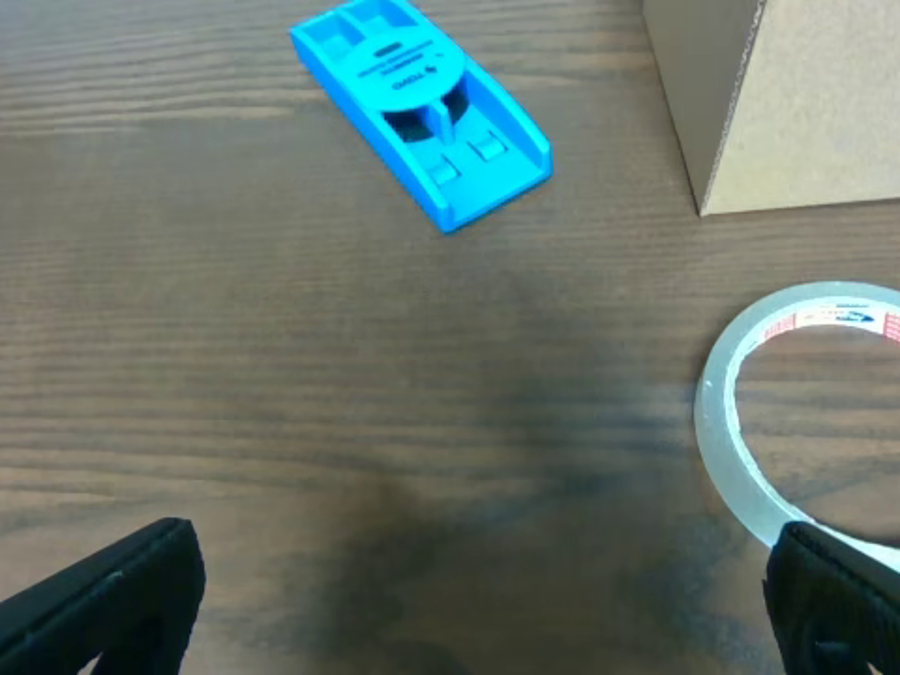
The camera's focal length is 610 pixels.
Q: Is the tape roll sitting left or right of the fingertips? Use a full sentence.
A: To center on the tape roll, the arm must translate right.
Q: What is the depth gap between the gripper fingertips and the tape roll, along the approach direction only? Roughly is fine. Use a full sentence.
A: The fingertips would draw level with the tape roll after a forward move of 110 mm.
